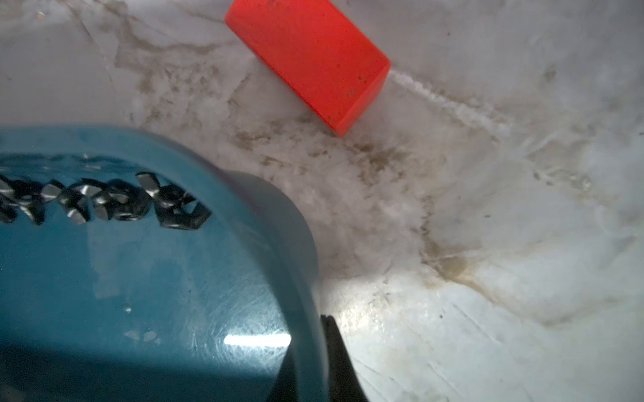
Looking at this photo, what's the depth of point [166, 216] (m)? 0.122 m.
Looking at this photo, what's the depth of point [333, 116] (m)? 0.082 m.
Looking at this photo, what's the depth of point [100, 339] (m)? 0.149 m.
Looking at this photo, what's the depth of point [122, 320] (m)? 0.144 m.
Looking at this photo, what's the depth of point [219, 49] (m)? 0.112 m.
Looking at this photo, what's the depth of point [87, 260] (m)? 0.141 m.
